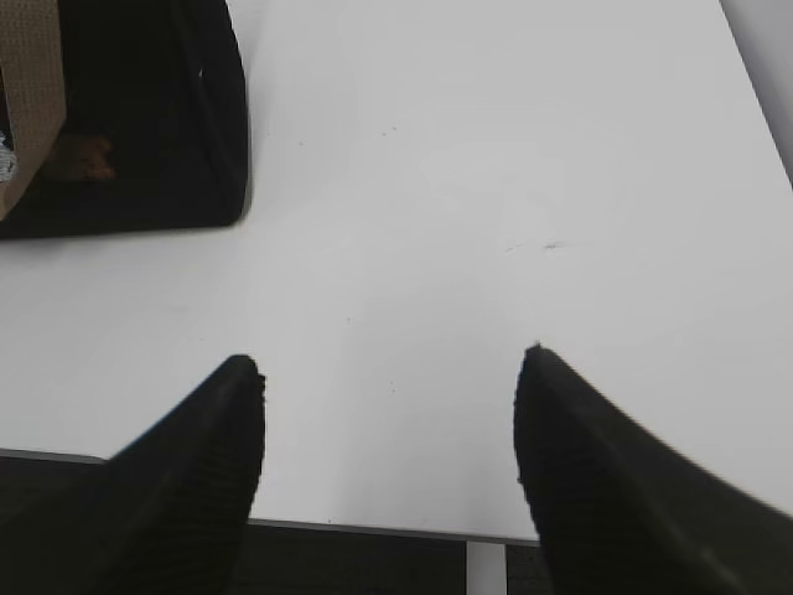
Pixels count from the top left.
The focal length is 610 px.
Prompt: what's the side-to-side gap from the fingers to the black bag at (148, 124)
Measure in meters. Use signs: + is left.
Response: 0.129

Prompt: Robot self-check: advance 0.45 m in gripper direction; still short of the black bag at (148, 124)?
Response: No

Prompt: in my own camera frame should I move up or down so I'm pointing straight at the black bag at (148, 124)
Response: up

